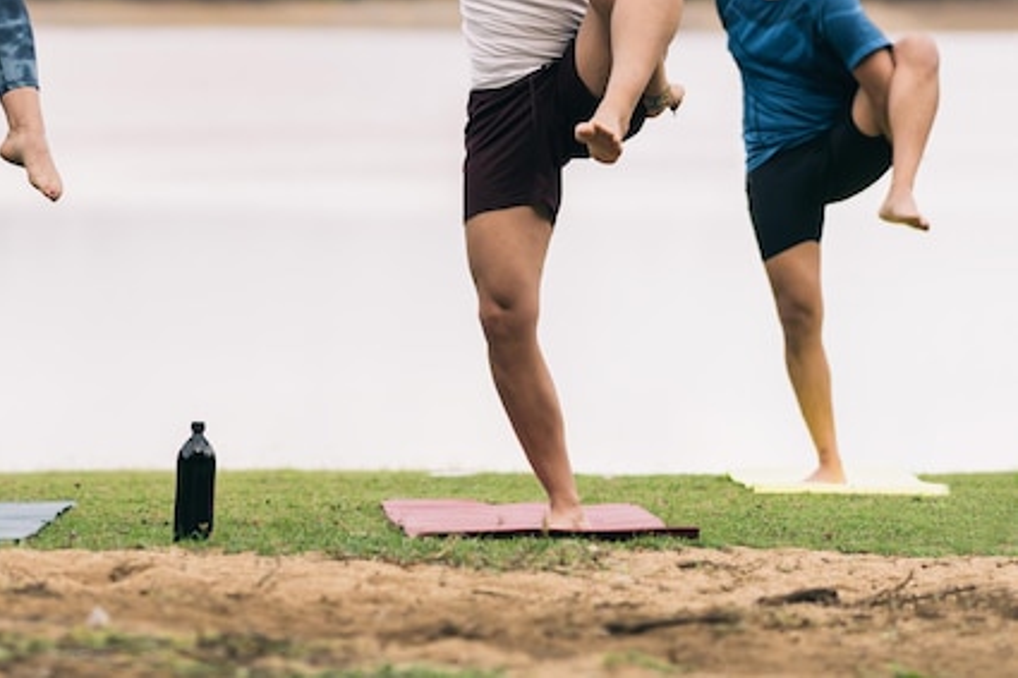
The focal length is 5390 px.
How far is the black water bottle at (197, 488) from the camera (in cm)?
1768.7
